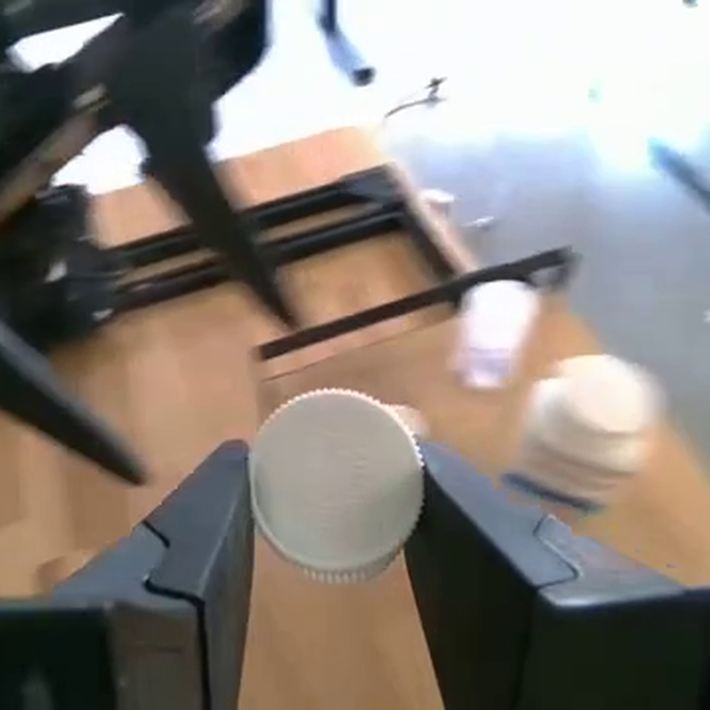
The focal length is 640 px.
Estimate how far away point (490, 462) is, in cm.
33.8
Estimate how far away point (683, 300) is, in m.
1.570
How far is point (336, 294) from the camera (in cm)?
60.8
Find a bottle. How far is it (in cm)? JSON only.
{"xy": [334, 484], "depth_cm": 9.3}
